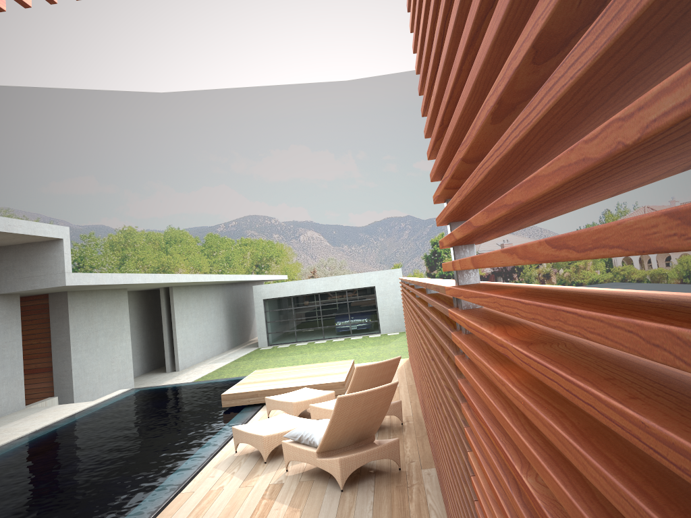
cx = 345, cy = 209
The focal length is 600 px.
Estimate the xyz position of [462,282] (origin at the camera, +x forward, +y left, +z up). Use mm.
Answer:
(2116, -415, -260)

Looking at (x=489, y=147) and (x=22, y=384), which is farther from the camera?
(x=22, y=384)

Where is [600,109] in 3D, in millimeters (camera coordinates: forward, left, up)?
(701, -299, 117)

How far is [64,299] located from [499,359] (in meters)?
14.8

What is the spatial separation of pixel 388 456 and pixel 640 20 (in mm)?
5610

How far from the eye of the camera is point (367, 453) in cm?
536

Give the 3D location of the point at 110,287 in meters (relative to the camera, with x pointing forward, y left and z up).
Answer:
(15.42, 6.08, -2.04)

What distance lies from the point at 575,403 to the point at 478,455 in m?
1.25

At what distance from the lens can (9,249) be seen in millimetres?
11723

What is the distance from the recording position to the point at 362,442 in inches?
228

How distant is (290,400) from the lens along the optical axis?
26.6 ft

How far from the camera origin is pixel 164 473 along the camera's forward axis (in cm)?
641

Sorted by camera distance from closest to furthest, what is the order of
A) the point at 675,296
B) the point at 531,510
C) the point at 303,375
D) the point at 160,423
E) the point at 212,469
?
the point at 675,296
the point at 531,510
the point at 212,469
the point at 160,423
the point at 303,375

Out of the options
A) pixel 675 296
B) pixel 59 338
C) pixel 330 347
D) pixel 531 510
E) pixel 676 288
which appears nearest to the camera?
pixel 675 296

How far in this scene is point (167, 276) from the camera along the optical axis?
55.5 ft

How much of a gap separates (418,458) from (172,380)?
47.1 feet

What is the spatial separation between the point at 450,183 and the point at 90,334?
1542 centimetres

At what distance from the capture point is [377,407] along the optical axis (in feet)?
18.2

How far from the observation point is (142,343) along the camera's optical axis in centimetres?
2171

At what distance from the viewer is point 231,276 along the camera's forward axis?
23684mm

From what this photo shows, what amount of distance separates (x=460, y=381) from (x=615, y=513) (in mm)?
1445

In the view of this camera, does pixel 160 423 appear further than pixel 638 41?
Yes
